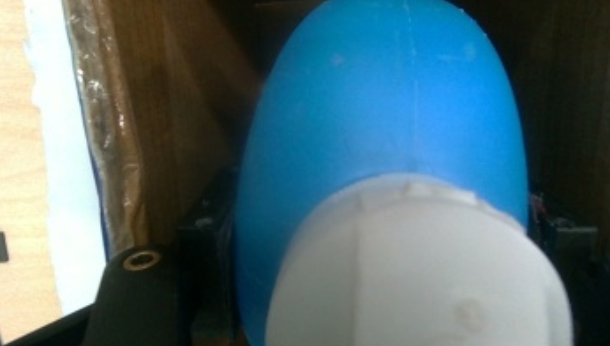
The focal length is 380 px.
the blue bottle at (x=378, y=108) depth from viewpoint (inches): 2.7
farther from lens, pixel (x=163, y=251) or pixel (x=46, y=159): pixel (x=46, y=159)
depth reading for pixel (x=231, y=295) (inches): 3.2
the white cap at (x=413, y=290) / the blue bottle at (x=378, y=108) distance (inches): 1.3
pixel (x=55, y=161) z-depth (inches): 9.6
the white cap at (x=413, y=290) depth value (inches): 2.0
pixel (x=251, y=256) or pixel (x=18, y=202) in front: pixel (x=251, y=256)
